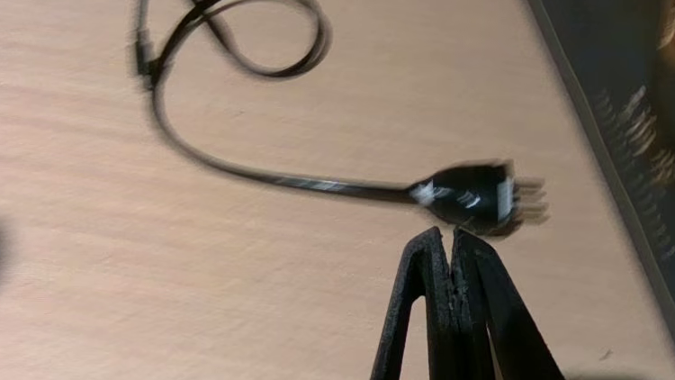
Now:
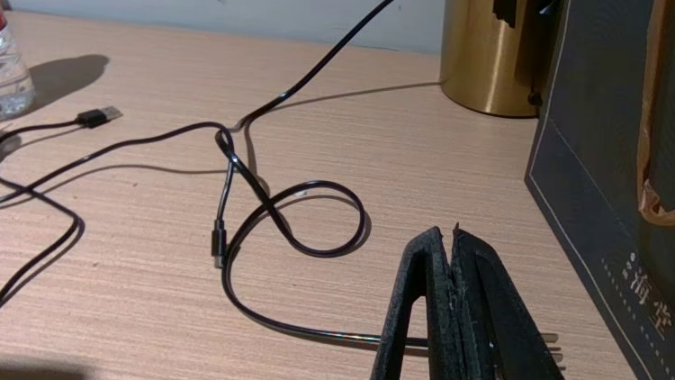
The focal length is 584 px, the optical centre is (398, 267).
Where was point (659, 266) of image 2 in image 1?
[672, 109]
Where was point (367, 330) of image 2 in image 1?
[325, 171]
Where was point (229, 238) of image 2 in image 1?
[157, 51]
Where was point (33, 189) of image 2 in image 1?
out of view
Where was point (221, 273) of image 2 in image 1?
[151, 97]
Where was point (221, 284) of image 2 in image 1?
[151, 111]
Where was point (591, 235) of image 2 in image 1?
[593, 60]
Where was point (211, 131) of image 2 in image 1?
out of view
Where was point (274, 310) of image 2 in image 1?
[216, 145]
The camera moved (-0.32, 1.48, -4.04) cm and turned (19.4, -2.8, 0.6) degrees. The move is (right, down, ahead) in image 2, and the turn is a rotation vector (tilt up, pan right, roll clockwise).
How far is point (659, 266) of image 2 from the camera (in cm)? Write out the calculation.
Match in image 1: (672, 109)
Lens distortion: small
Corrected for the turn = (672, 109) rotated by (-19.4, 2.8, -0.6) degrees = (697, 306)
Parallax in y = 306 − 266 = 40 px
Pixels from centre = 306 − 267 = 39 px
Depth = (focal length × move down − pixels from centre × move ahead) ÷ parallax = (584 × 1.48 − 39 × (-4.04)) ÷ 40 = (864.32 − (-157.56)) ÷ 40 = 1021.88 ÷ 40 = 25.5 cm
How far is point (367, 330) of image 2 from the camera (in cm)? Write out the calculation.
Match in image 1: (325, 171)
Lens distortion: small
Corrected for the turn = (325, 171) rotated by (-19.4, 2.8, -0.6) degrees = (354, 371)
Parallax in y = 371 − 330 = 41 px
Pixels from centre = 371 − 267 = 104 px
Depth = (focal length × move down − pixels from centre × move ahead) ÷ parallax = (584 × 1.48 − 104 × (-4.04)) ÷ 41 = (864.32 − (-420.16)) ÷ 41 = 1284.48 ÷ 41 = 31.3 cm
